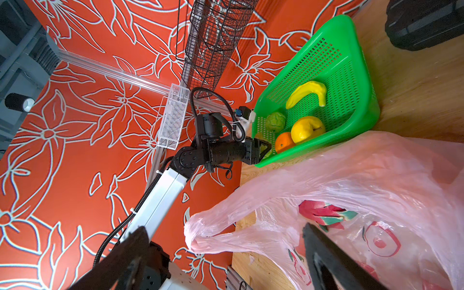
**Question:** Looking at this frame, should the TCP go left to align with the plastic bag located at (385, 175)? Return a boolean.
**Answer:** False

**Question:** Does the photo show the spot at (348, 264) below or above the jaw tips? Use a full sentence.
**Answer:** In the photo, the spot at (348, 264) is below the jaw tips.

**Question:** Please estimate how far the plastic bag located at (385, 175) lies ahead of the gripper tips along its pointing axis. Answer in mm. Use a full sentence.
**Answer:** The forward offset of the plastic bag located at (385, 175) from the gripper's fingertips along the tool axis is 87 mm.

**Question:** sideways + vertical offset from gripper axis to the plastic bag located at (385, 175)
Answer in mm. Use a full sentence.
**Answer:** It's 186 mm to the right and 31 mm down in the gripper's frame.

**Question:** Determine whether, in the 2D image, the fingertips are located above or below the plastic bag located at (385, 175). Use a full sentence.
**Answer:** The fingertips appear below the plastic bag located at (385, 175) in the 2D image.

